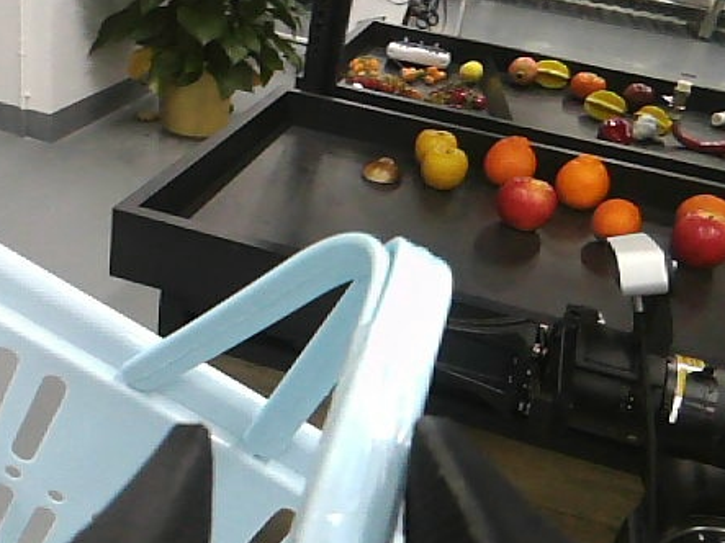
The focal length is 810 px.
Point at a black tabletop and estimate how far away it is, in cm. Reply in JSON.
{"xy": [301, 185], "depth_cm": 134.6}
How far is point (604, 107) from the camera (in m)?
1.94
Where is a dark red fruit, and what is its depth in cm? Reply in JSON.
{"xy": [639, 94], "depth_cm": 203.1}
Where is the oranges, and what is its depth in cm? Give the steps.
Position in the image: (581, 182)
Edges: (582, 154), (582, 210)
Apparent size = 210 - 154 = 56 px
Actual size ≈ 9.9 cm
Distance = focal length * actual size / apparent size = 810 * 9.9 / 56 = 143.2 cm
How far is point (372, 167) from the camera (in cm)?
143.6
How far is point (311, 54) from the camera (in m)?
1.57
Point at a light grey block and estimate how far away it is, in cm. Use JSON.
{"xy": [642, 262], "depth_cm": 43.5}
